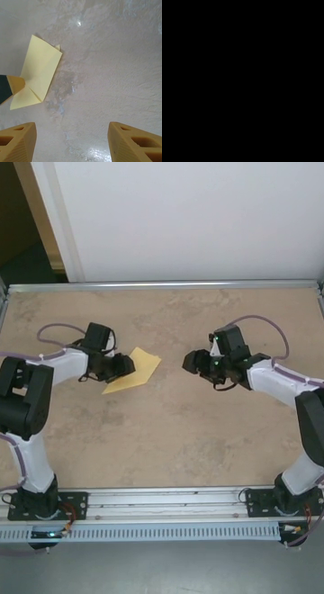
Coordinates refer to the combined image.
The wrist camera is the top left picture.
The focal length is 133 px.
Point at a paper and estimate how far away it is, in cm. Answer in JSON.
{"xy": [38, 67], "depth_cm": 26.8}
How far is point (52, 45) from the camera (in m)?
0.246
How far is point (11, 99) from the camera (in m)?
0.338
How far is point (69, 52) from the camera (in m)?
0.219
